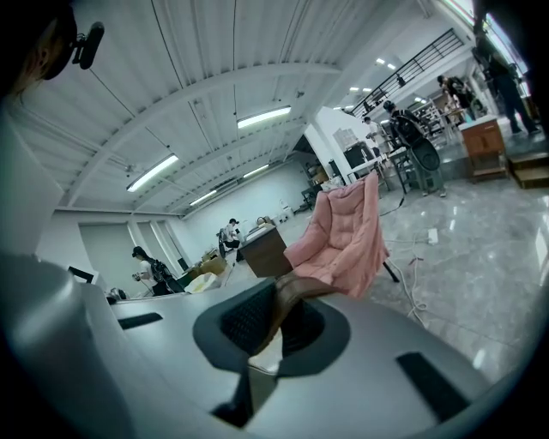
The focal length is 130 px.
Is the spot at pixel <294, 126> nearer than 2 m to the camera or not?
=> no
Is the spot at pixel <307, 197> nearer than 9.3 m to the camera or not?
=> yes
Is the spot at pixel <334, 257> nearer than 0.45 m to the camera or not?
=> no
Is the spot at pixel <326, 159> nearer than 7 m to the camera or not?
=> yes
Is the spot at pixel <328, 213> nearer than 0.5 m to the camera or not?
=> no
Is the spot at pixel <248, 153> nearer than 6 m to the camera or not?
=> yes
